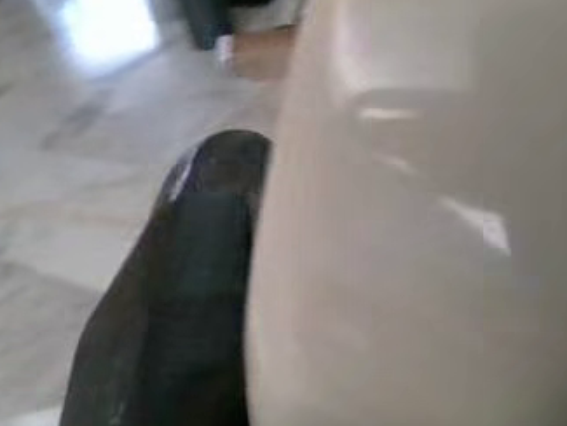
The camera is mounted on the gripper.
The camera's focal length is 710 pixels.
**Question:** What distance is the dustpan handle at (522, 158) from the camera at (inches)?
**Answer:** I'd say 2.5 in.

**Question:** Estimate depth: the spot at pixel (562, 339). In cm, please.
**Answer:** Estimated at 6.6 cm.

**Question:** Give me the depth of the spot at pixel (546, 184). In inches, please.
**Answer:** About 2.5 in from the camera.

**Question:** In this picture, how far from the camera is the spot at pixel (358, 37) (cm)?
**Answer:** The camera is 6.7 cm from the spot at pixel (358, 37).

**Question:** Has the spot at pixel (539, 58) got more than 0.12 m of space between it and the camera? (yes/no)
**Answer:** No.

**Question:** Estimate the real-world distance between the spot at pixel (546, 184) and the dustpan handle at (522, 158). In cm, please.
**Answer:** The distance is about 0.3 cm.

